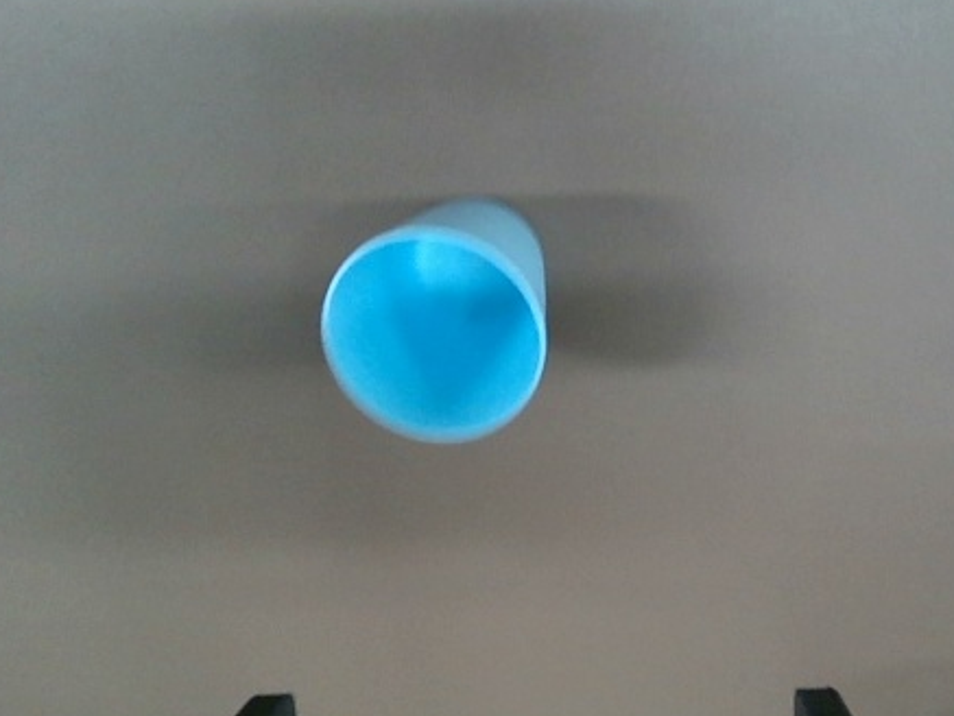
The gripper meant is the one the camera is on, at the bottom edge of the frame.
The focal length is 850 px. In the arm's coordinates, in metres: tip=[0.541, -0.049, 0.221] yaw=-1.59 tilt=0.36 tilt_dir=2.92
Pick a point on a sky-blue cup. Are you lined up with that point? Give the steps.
Sky-blue cup: pixel (433, 326)
Spot straight below the gripper: (614, 297)
Gap right in the image ~ -0.078 m
Gap up in the image ~ -0.010 m
Image right, in the arm's axes = (cos(yaw), sin(yaw)) = (cos(-1.59), sin(-1.59)) = (-0.019, -1.000)
Image up, in the arm's axes = (-sin(yaw), cos(yaw)) = (1.000, -0.019)
Move = gap right * image right + gap up * image up = -0.078 * (-0.019, -1.000) + (-0.010) * (1.000, -0.019) = (-0.009, 0.078) m
Target = tip + move = (0.541, -0.049) + (-0.009, 0.078) = (0.532, 0.029) m
Distance to move = sqrt((-0.009)**2 + 0.078**2) = 0.079 m
Lined up (within 0.02 m)? 0.079 >= 0.02, so no
